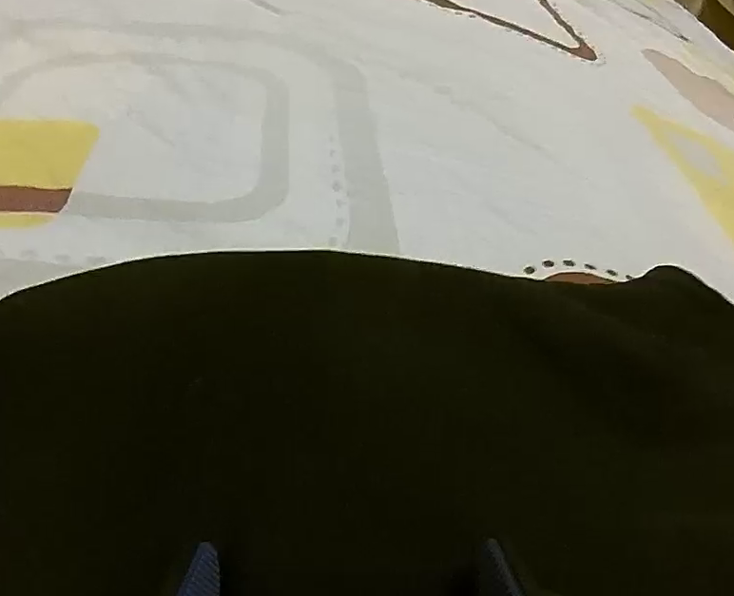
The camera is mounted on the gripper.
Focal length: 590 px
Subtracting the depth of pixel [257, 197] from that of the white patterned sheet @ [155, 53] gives 6.4 cm.
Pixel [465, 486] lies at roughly 13.9 cm from the camera.
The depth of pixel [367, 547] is 12.1 cm.
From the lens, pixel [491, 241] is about 24.8 cm away.
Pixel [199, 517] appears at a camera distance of 11.6 cm.
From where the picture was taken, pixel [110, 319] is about 13.8 cm away.
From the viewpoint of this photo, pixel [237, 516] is 11.8 cm away.
